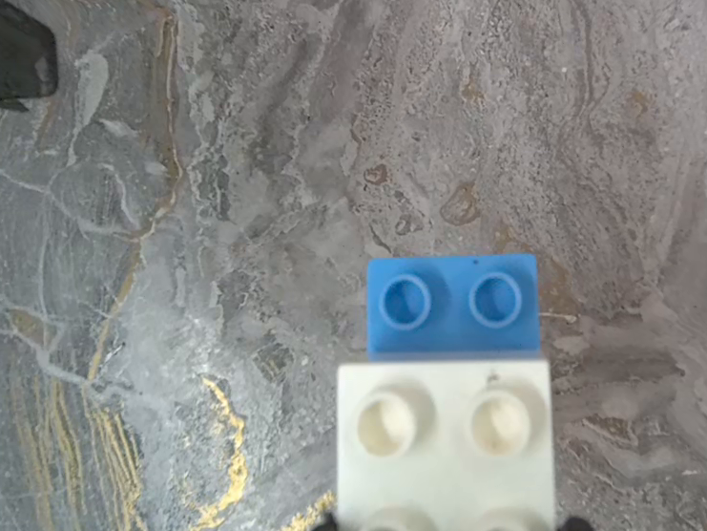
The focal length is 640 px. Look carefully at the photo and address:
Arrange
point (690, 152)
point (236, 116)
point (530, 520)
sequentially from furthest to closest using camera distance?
1. point (236, 116)
2. point (690, 152)
3. point (530, 520)

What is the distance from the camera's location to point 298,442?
24.0 centimetres

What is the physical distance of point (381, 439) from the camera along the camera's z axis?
94 mm

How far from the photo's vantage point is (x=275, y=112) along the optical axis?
248 millimetres

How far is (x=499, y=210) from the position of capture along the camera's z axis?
227 mm

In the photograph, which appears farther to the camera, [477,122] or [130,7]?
[130,7]

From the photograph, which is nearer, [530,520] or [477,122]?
[530,520]

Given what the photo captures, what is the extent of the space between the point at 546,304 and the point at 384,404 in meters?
0.14

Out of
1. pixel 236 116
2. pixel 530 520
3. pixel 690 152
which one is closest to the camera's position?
pixel 530 520

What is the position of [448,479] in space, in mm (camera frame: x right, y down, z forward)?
(14, 27, 92)

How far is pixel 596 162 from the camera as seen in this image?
0.22m

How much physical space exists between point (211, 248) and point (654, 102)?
17.1 centimetres

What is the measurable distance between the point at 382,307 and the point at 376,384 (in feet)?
0.05

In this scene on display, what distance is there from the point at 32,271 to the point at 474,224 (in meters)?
0.17

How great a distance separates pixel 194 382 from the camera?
24.9 centimetres

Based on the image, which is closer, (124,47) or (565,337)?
(565,337)

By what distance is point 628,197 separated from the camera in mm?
217

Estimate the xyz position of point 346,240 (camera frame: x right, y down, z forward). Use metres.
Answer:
(-0.001, -0.010, 0.239)

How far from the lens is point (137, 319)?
255 millimetres

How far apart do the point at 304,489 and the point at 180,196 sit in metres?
0.11

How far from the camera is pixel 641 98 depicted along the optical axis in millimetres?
217

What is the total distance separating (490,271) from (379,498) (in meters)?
0.04

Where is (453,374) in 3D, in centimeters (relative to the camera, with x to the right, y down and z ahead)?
(1.5, 1.5, 9.6)
